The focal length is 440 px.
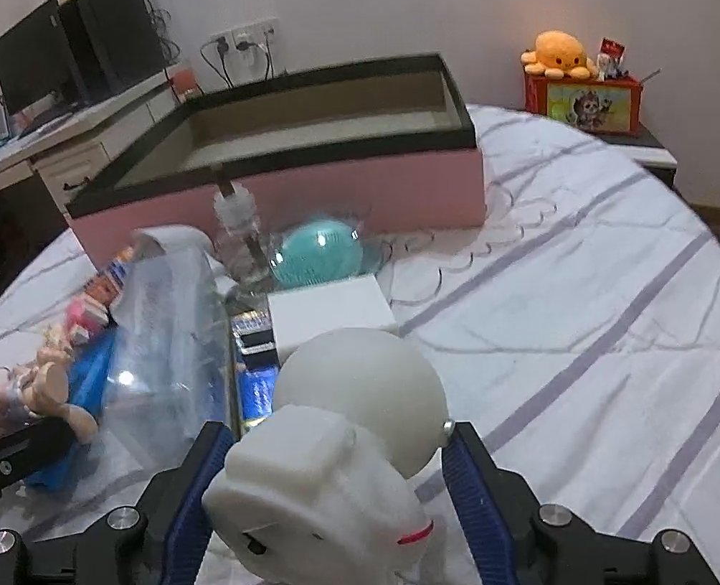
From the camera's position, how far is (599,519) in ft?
0.366

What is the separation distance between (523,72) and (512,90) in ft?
0.226

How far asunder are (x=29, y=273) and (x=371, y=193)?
0.320 meters

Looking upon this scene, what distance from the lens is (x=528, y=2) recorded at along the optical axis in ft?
3.372

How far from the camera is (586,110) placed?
1017 mm

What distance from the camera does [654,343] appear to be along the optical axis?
6.24 inches

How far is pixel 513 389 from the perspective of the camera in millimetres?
158

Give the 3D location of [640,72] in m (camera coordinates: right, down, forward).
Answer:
(0.896, -0.710, 1.067)

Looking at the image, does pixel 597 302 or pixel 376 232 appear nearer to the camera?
pixel 597 302

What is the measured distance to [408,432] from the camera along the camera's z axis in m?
0.101

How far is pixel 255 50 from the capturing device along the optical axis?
1256 millimetres

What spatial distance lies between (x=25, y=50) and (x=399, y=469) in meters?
1.885

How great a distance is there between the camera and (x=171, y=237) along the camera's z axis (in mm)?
188

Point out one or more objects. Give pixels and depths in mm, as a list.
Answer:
- small bottle [235, 232]: 226 mm
- teal ball [318, 252]: 213 mm
- white carton [328, 311]: 182 mm

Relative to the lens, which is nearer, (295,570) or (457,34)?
(295,570)

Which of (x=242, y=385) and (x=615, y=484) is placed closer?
(x=615, y=484)

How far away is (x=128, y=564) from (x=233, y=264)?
19.4 centimetres

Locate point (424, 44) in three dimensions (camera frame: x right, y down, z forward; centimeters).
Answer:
(20.4, -75.4, 118.3)
